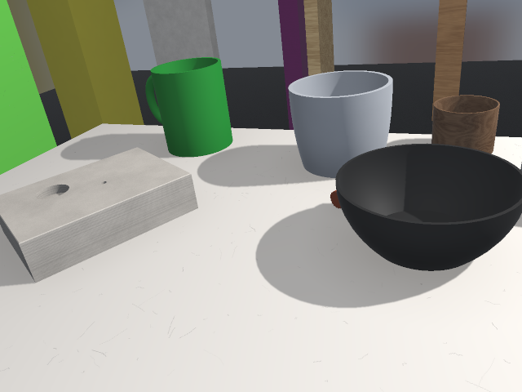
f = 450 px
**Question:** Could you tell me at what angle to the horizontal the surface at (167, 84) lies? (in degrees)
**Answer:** 90°.

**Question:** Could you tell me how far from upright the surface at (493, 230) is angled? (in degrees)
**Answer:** 11°.

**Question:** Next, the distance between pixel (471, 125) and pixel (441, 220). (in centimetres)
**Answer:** 11.9cm.

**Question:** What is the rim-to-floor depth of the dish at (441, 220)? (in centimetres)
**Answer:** 4.4cm.

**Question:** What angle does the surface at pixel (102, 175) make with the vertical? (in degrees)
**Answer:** 90°.

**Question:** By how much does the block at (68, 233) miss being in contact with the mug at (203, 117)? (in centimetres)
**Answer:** 5.3cm.

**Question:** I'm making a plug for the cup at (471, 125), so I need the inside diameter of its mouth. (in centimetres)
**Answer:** 5.2cm.

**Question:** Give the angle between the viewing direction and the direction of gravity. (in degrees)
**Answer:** 63°.

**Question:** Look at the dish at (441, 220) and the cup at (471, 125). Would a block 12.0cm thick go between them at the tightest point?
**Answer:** Nope.

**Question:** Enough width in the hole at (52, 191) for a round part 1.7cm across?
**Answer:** Yep.

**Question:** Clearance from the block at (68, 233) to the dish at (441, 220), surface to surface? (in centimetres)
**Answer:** 12.4cm.

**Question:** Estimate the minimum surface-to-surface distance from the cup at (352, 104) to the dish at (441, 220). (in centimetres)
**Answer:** 4.6cm.

